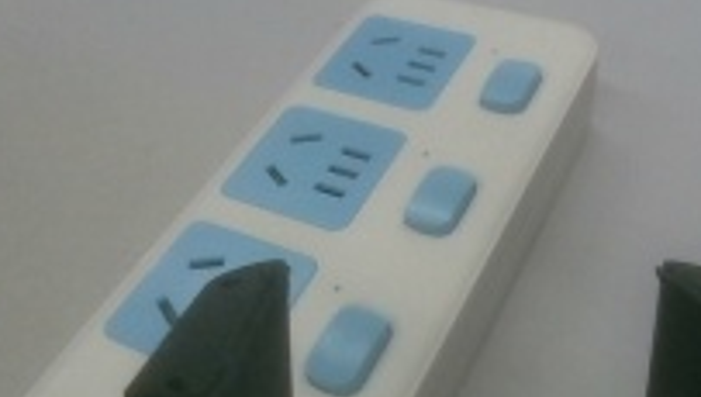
Pixel (5,391) and pixel (333,333): which of them is farther from the lens? Format: JSON -> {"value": "pixel (5,391)"}
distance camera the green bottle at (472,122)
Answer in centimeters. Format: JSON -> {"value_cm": null}
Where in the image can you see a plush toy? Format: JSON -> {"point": null}
Which is at a greater distance from the camera, pixel (298,367) or pixel (416,205)? Format: JSON -> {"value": "pixel (416,205)"}
Find the real distance, not the image one, between pixel (46,250) and the strip at (402,181). Answer in centimeters. Format: JSON -> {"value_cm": 10.7}
